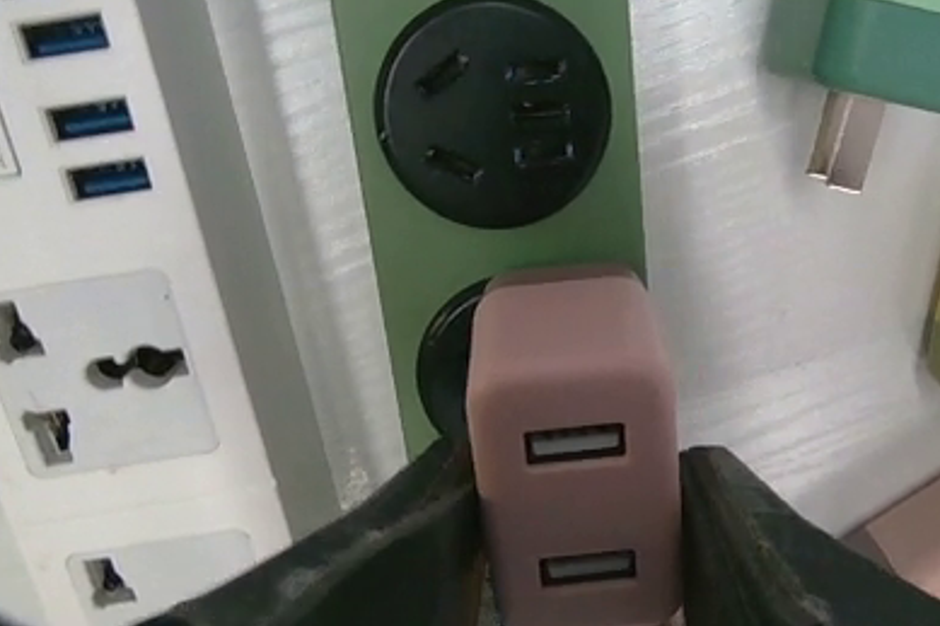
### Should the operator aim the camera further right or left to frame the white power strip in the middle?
left

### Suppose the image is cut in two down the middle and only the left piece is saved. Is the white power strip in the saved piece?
yes

